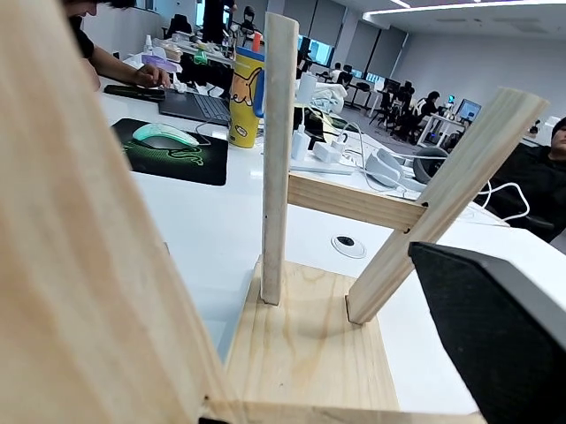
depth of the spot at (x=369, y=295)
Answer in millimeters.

210 mm

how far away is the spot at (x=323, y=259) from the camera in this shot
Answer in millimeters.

376 mm

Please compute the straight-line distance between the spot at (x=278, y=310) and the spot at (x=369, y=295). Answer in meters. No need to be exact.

0.07 m

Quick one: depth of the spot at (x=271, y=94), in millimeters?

135 mm

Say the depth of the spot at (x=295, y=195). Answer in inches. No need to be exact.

8 in

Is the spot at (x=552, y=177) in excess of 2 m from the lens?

No

